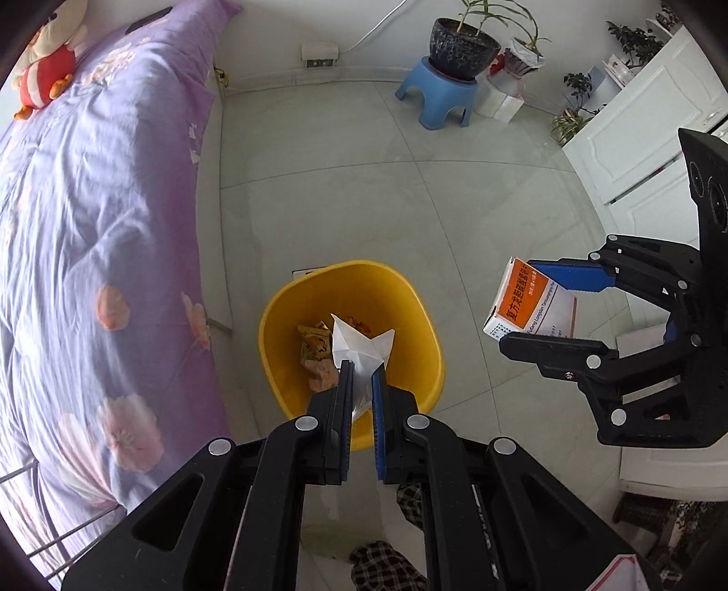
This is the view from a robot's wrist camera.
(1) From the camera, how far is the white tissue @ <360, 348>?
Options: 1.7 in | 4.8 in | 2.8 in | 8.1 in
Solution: 4.8 in
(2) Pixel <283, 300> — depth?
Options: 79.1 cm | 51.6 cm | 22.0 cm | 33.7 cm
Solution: 33.7 cm
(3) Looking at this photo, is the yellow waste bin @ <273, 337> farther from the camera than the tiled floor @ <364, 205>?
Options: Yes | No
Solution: No
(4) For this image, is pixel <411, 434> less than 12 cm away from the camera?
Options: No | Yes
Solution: Yes
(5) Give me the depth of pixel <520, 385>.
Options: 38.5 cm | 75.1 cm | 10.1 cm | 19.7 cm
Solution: 75.1 cm
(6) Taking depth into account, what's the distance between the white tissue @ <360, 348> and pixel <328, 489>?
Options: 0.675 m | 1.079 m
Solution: 0.675 m
